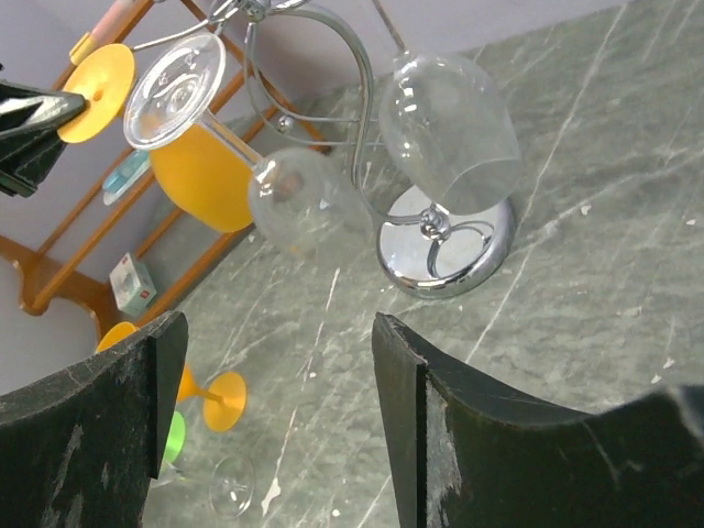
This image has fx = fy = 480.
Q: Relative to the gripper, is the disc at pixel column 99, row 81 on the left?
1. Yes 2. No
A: 1.
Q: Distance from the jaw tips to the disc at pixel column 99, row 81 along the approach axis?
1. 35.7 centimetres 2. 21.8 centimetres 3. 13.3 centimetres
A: 2.
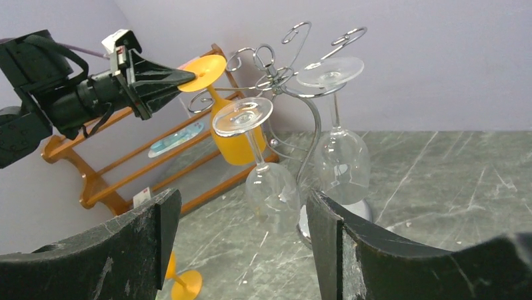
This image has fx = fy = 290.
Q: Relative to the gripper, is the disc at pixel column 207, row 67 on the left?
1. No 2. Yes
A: 2.
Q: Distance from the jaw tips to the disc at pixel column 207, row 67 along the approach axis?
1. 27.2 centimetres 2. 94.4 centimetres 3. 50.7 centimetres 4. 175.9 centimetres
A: 1.
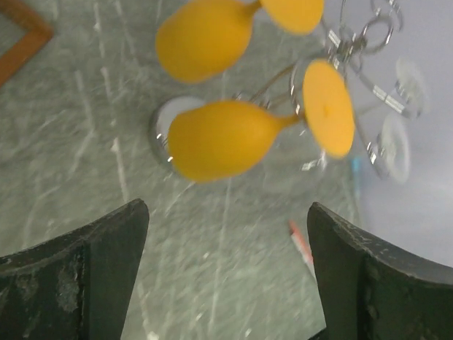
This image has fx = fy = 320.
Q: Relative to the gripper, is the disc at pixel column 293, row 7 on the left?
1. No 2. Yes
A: 1.
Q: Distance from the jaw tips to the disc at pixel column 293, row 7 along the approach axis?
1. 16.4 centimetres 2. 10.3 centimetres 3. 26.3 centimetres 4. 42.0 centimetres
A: 1.
